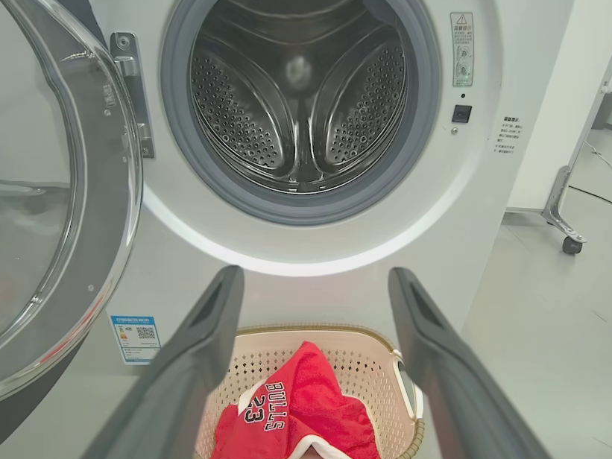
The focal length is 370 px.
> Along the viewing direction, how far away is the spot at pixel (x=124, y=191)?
about 283 mm
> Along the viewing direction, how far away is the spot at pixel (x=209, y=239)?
about 491 mm
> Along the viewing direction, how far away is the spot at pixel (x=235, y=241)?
about 496 mm
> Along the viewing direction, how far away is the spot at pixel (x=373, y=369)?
about 524 mm
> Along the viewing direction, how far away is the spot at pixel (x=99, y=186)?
about 302 mm
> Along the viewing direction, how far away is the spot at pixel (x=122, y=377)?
about 599 mm
